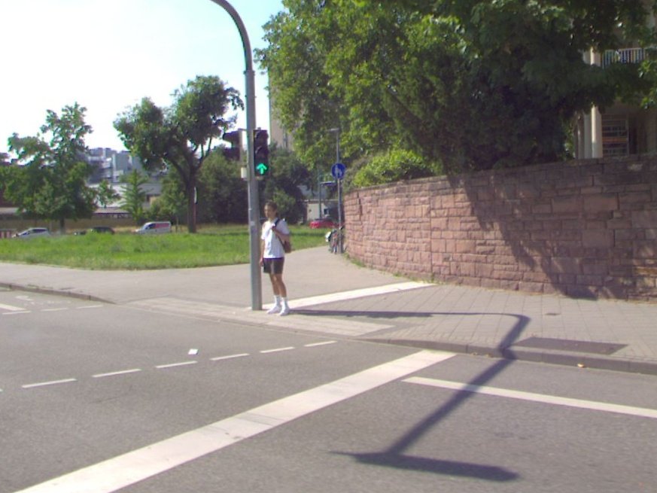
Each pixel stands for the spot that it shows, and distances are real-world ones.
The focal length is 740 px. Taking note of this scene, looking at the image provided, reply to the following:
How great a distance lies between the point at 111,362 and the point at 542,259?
8125 millimetres

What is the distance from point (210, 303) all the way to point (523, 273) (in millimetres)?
6164

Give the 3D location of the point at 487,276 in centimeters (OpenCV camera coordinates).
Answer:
(329, 59, 1504)

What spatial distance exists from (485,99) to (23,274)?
15885 millimetres

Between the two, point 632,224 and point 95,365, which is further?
point 632,224

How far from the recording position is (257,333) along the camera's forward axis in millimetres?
10958

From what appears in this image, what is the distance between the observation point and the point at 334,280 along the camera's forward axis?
59.5 feet

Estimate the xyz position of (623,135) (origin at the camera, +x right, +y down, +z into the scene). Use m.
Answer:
(14.76, -5.30, 35.64)

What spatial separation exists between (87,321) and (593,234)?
28.6 ft

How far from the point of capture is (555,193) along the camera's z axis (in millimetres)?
13113

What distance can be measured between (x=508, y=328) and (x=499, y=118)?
460 cm

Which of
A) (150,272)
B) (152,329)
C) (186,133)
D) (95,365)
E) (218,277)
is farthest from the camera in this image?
(186,133)

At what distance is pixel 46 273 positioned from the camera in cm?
2306

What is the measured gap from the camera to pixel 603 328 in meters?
9.60

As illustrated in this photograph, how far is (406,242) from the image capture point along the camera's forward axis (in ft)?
59.8

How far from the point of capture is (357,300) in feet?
46.4

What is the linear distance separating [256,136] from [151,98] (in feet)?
138

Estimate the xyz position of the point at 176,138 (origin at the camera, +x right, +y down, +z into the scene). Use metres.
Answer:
(-10.34, -7.19, 51.74)

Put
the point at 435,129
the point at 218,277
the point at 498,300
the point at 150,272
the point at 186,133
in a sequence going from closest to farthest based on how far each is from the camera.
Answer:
the point at 498,300
the point at 435,129
the point at 218,277
the point at 150,272
the point at 186,133

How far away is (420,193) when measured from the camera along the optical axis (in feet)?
57.3

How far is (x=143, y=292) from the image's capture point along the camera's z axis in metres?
16.9

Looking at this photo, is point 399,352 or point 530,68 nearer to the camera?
point 399,352

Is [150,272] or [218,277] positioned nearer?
[218,277]
